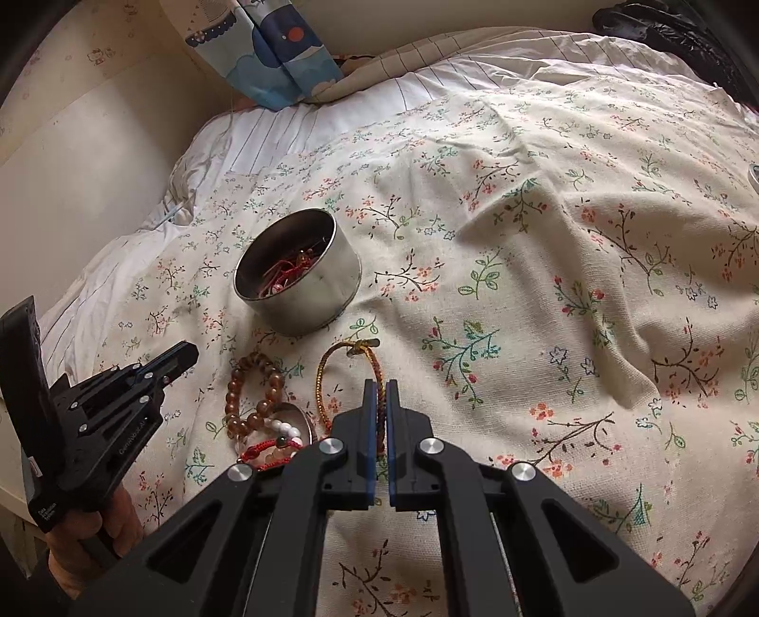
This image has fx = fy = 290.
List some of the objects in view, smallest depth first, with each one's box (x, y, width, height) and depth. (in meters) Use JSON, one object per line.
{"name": "red cord bracelet", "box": [240, 439, 63, 32], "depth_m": 0.163}
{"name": "brown bead bracelet", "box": [224, 352, 76, 97], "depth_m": 0.178}

